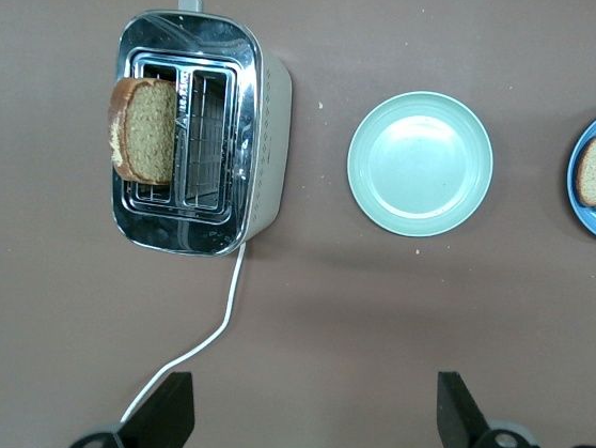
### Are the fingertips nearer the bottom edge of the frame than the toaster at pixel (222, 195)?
Yes.

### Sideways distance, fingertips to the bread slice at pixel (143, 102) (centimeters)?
It's 18.3 cm left.

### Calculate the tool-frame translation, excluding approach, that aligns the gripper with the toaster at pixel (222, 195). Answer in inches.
The gripper should go 4.6 in left and 2.7 in up.

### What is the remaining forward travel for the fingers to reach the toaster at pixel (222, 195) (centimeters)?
Estimated 27.5 cm.

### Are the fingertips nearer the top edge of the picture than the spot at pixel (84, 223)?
No.

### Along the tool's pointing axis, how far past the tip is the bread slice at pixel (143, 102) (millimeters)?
Estimated 248 mm.

